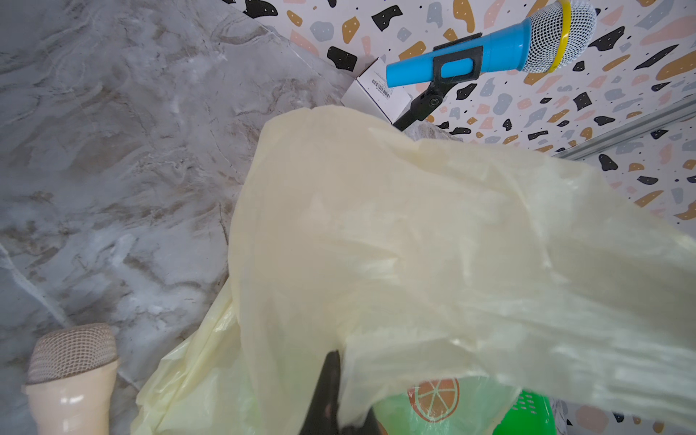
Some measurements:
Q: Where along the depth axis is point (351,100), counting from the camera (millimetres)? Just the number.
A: 417
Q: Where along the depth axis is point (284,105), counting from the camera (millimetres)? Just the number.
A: 368
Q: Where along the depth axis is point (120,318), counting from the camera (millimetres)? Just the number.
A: 225
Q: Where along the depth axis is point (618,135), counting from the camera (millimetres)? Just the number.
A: 604
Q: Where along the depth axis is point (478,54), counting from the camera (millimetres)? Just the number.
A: 234
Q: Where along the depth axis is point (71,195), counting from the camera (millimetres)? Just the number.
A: 226
